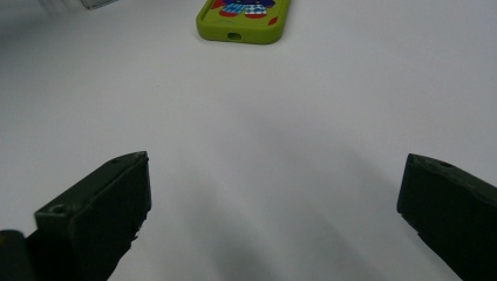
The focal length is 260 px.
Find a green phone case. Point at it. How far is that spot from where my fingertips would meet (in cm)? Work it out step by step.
Where the fingertips would meet: pixel (268, 159), depth ≈ 11.2 cm
Green phone case: pixel (243, 20), depth ≈ 21.5 cm
Ahead = object depth - fingertip depth = 21.5 - 11.2 = 10.3 cm
Right of the fingertips ≈ -1.3 cm
Down from the fingertips ≈ -11.1 cm
Distance = √(ahead² + right² + down²) = √(10.3² + (-1.3)² + (-11.1)²) = 15.2 cm
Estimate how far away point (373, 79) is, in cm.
18.0
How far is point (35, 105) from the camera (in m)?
0.191
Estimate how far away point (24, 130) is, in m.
0.178
